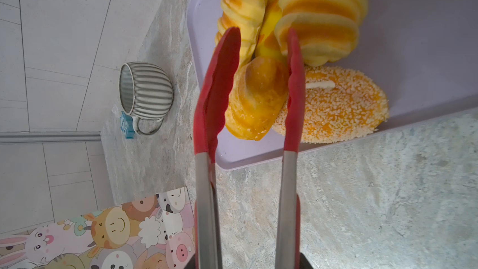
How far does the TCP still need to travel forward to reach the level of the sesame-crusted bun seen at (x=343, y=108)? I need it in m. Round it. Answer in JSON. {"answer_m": 0.08}
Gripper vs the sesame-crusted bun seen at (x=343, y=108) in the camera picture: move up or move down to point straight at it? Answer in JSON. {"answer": "up"}
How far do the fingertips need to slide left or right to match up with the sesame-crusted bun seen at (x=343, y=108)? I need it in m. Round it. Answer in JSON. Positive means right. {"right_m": 0.08}
